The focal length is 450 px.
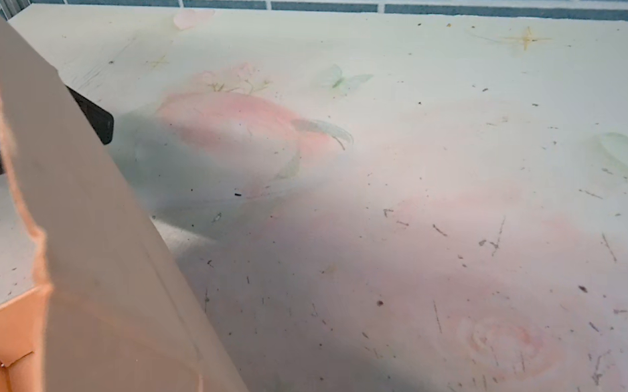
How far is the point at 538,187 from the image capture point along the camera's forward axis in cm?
31.0

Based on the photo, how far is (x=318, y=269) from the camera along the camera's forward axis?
0.890 feet

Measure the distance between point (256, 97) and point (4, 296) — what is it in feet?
0.823

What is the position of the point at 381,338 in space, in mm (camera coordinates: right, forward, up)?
(31, 240, -68)

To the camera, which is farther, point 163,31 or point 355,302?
point 163,31

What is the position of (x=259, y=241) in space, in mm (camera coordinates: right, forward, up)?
(-36, 287, -28)

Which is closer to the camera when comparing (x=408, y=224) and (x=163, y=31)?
(x=408, y=224)

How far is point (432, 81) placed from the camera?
395 millimetres

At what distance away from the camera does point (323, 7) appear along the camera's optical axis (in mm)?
513

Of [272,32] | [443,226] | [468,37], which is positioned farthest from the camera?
[272,32]

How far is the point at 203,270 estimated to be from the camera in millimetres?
273

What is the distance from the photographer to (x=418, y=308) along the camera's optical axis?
25.2cm

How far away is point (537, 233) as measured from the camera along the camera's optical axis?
0.936ft

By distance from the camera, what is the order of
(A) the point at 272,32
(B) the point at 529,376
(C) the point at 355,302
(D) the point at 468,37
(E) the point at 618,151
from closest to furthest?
(B) the point at 529,376 → (C) the point at 355,302 → (E) the point at 618,151 → (D) the point at 468,37 → (A) the point at 272,32

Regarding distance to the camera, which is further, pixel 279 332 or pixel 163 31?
pixel 163 31

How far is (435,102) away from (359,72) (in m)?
0.071

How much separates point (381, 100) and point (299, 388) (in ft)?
0.764

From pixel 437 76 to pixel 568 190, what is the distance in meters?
0.136

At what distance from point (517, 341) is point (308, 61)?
28.2cm

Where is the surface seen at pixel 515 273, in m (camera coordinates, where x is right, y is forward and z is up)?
(0.101, 0.267, -0.039)

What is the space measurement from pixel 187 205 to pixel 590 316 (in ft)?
0.760

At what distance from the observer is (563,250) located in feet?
0.906

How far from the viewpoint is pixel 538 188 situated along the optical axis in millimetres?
310
